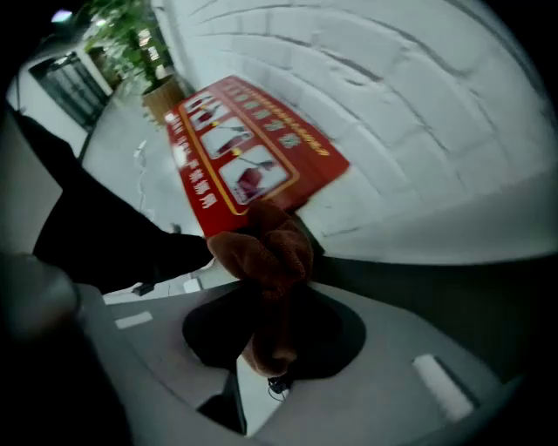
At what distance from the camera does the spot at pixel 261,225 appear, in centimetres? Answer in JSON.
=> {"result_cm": 12.1}
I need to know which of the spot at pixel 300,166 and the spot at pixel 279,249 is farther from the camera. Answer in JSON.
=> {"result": "spot at pixel 300,166"}
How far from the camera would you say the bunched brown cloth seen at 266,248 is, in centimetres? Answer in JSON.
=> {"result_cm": 10.0}
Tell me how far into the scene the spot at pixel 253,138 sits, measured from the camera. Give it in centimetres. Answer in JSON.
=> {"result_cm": 14.9}
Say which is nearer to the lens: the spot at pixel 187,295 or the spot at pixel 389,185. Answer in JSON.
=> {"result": "spot at pixel 187,295"}
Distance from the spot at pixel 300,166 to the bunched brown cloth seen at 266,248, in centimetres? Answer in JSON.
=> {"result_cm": 9.5}
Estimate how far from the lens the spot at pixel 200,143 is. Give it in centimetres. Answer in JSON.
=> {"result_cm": 15.5}
